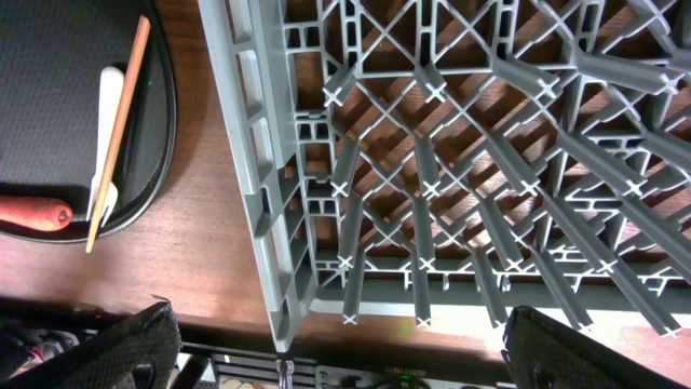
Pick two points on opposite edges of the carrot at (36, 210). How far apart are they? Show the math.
Real size ≈ 3.0 cm
Edges: (35, 229), (37, 197)
Size in pixels = √((37 − 35)² + (229 − 197)²) = 32 px
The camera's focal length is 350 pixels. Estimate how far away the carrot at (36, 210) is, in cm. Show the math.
Depth = focal length × real size / size in pixels = 350 × 3.0 / 32 = 32.8 cm
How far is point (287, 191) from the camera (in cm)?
27.4
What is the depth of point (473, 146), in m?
0.278
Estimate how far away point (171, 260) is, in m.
0.384
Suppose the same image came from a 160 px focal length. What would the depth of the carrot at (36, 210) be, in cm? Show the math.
Depth = focal length × real size / size in pixels = 160 × 3.0 / 32 = 15.0 cm
